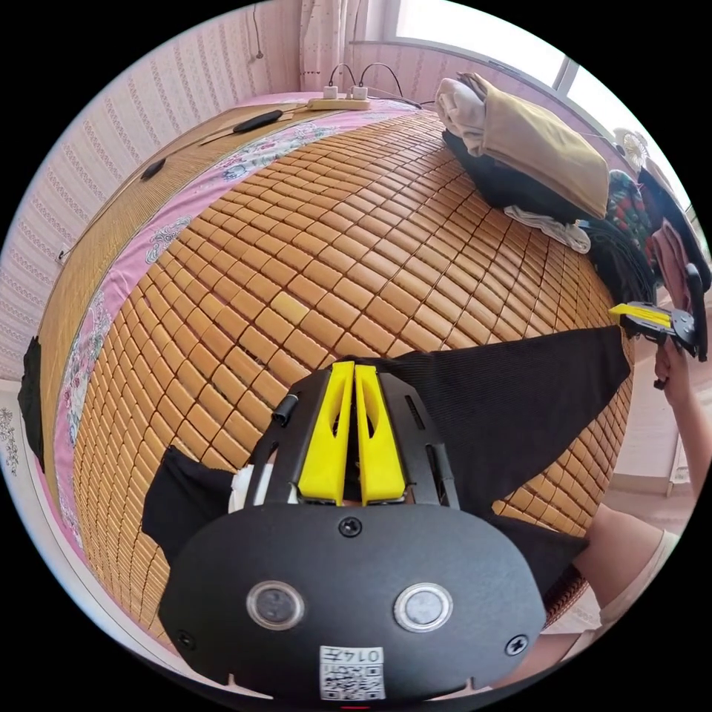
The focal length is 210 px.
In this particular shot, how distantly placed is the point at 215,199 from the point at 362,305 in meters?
0.411

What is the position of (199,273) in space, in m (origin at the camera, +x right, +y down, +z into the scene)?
(-0.249, -0.140, 0.252)

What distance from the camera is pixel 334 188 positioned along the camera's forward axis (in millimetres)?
292

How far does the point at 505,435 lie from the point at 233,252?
46.1cm

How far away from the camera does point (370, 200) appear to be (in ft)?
0.943

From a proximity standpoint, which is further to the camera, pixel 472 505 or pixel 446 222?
pixel 446 222

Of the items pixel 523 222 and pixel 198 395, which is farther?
pixel 523 222

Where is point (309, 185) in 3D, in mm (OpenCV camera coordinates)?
(-90, -327, 294)

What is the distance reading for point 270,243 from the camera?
0.861 ft

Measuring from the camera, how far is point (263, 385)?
8.80 inches

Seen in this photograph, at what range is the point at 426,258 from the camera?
26.8 cm

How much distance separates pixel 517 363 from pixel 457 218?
0.865 feet

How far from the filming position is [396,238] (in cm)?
27.2

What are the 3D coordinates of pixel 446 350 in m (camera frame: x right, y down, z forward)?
(0.106, -0.015, 0.238)

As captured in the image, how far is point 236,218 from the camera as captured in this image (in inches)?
10.93

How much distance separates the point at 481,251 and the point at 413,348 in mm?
218

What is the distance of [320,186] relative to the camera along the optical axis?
0.293m

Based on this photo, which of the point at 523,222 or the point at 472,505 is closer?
the point at 472,505

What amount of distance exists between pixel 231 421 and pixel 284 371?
0.089 metres

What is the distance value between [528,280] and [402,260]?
234 millimetres

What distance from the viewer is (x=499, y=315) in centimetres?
25.6
